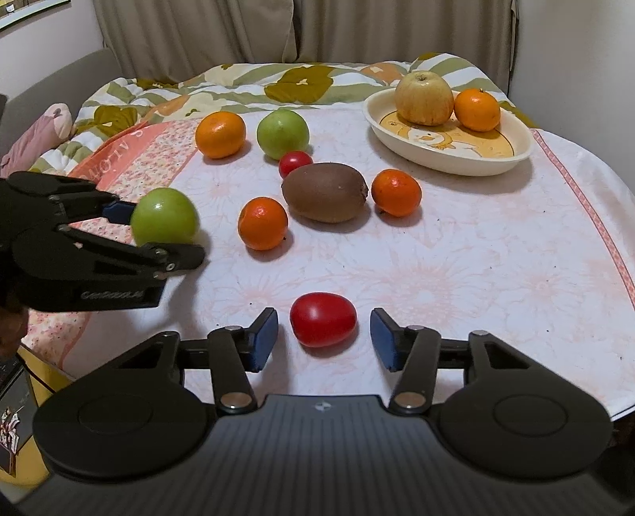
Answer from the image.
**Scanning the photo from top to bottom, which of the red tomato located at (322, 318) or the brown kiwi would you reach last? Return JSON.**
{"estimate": "the red tomato"}

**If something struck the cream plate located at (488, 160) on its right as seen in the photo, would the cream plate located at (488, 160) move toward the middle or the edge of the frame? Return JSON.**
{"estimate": "the middle"}

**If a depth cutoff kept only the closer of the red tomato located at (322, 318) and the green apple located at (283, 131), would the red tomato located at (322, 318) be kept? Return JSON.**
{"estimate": "yes"}

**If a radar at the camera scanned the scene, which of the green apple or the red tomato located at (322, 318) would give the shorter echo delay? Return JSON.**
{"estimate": "the red tomato"}

